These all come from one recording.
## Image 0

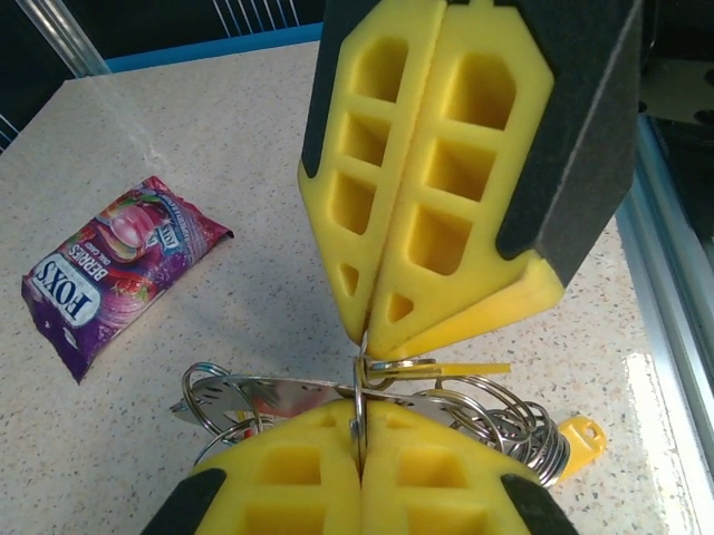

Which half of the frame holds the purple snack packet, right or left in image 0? Left
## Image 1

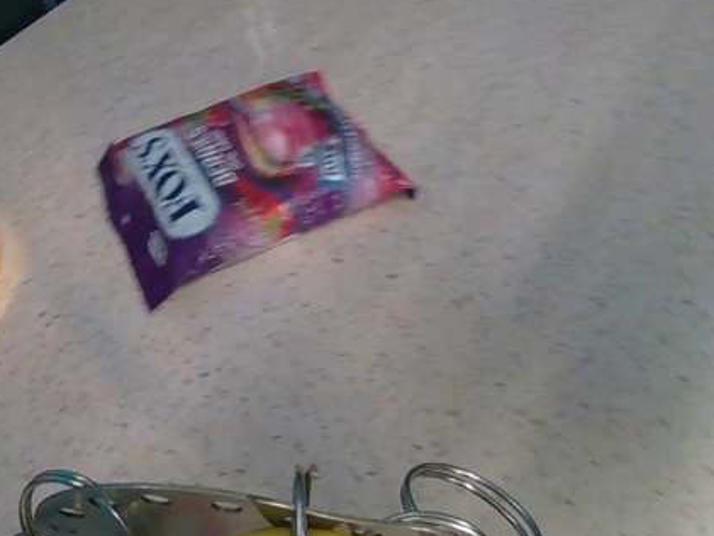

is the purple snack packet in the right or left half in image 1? Left
